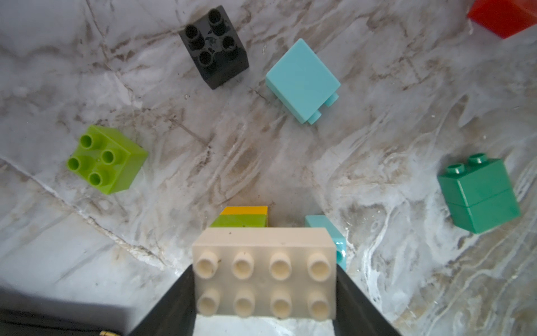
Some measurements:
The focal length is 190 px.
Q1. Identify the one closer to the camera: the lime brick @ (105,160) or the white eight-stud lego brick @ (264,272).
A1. That would be the white eight-stud lego brick.

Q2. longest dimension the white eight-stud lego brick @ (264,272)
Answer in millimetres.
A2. Around 61 millimetres, longest side.

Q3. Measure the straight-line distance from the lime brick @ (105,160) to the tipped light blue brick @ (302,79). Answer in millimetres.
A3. Estimated: 134 millimetres.

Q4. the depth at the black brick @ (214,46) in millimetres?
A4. 116 millimetres or so.

